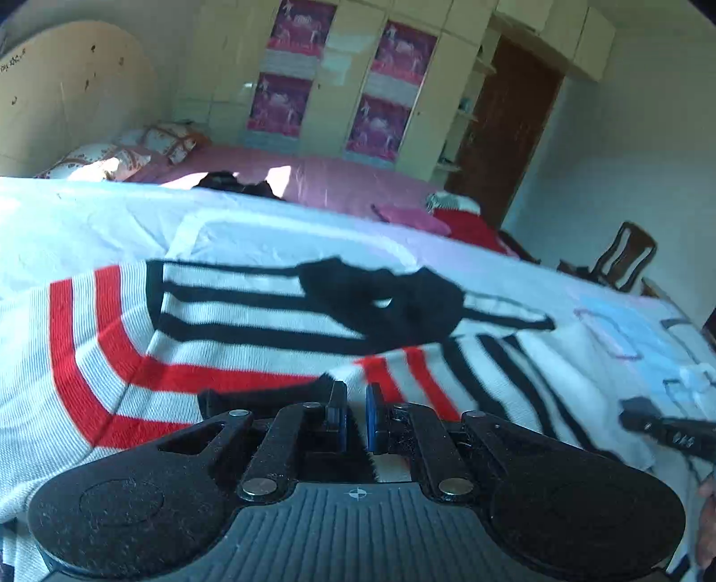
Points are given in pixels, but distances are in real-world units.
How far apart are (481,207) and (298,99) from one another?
2.12m

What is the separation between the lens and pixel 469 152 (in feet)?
9.26

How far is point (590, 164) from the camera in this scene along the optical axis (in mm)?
2241

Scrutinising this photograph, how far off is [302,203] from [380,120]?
1525 mm

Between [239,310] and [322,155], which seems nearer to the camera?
[239,310]

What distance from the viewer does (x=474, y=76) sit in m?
2.29

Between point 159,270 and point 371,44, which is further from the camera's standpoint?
point 371,44

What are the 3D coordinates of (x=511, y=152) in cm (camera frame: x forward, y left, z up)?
(286.2, -155.4, 157.9)

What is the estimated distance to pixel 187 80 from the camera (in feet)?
5.66

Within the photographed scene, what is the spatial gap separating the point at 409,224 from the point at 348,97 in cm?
157.8

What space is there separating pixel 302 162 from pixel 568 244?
2.38m

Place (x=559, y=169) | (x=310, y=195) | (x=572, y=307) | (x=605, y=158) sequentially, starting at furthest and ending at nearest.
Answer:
(x=559, y=169) > (x=605, y=158) > (x=310, y=195) > (x=572, y=307)

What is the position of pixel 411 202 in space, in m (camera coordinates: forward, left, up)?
(1.415, -0.241, 0.474)

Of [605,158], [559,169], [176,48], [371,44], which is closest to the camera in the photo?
[176,48]

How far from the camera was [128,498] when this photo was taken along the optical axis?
4.7 cm

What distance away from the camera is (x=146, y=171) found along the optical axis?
0.99 metres

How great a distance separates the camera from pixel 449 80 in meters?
2.01

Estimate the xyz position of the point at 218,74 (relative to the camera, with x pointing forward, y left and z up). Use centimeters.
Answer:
(175.6, 95.8, 162.7)

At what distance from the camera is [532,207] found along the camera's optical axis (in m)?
3.03

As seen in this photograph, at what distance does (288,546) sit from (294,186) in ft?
4.50

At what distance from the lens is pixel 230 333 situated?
0.586 feet

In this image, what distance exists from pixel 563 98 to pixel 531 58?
54.5 cm

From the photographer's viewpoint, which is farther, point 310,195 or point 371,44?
point 371,44
